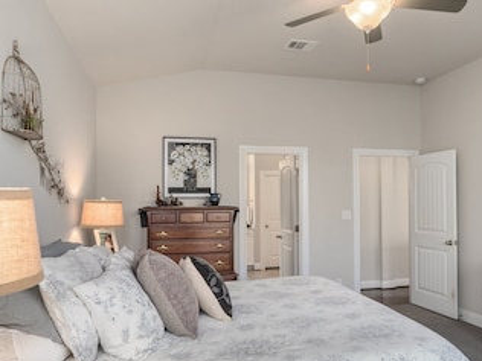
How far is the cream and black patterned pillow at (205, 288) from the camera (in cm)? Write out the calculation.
Opposite edges: (194, 256), (224, 321)
Physical size ≈ 39.2 cm
Apparent size = sqrt((224 - 194)^2 + (321 - 256)^2) = 72 px
Focal length ≈ 420 px
Distance = focal length * physical size / apparent size = 420 * 39.2 / 72 = 228.7 cm
